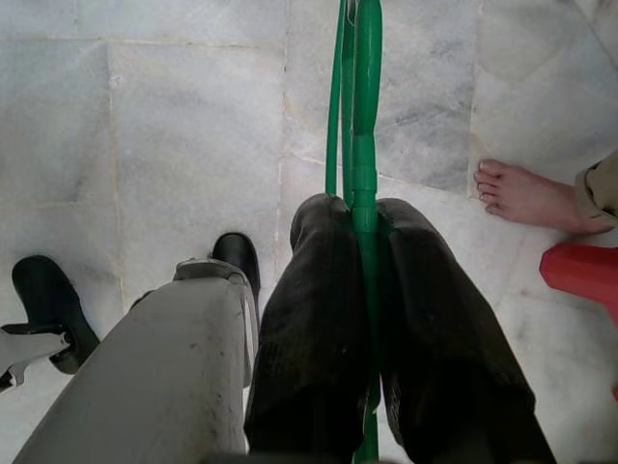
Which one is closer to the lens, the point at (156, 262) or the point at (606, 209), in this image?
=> point at (606, 209)
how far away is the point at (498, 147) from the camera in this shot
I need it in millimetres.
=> 661
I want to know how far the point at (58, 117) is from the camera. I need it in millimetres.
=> 578
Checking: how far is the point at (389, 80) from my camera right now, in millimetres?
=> 629
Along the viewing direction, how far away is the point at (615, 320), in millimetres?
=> 593
